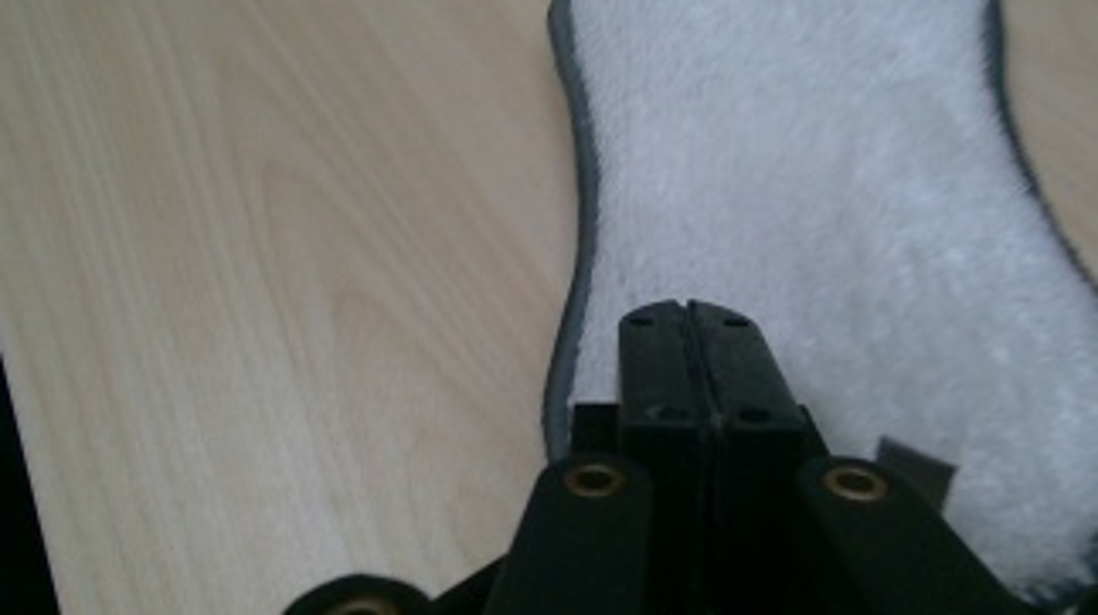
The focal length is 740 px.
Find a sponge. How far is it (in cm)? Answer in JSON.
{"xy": [810, 195], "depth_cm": 13.6}
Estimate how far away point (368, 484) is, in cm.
13.7
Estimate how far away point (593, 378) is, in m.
0.116
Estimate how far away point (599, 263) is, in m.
0.141
